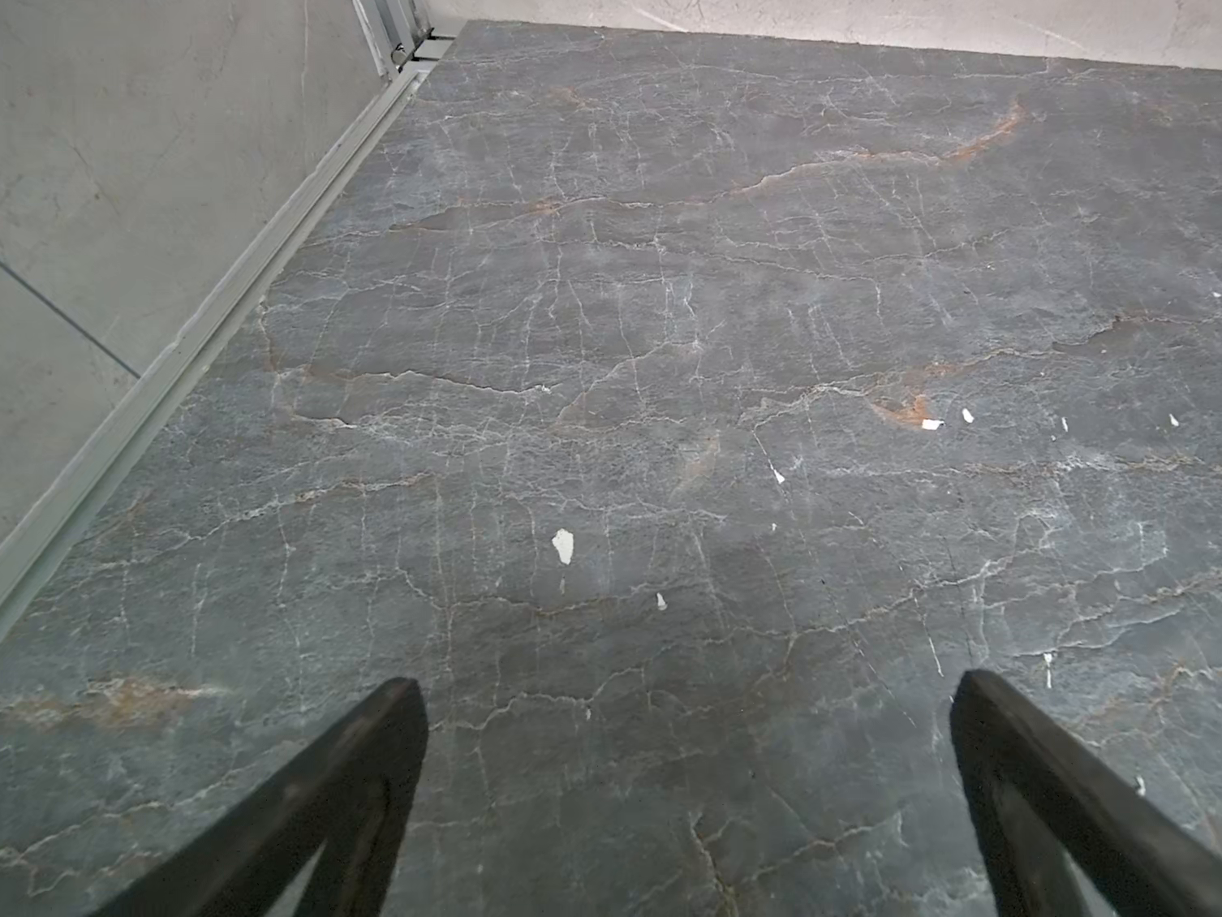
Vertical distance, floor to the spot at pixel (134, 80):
35 millimetres
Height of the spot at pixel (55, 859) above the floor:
0 millimetres
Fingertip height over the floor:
50 millimetres
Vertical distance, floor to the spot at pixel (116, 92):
35 millimetres
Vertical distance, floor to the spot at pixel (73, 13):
61 millimetres
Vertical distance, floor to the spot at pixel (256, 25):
25 millimetres
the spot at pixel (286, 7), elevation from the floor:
23 millimetres
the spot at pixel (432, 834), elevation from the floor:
0 millimetres
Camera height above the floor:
157 millimetres
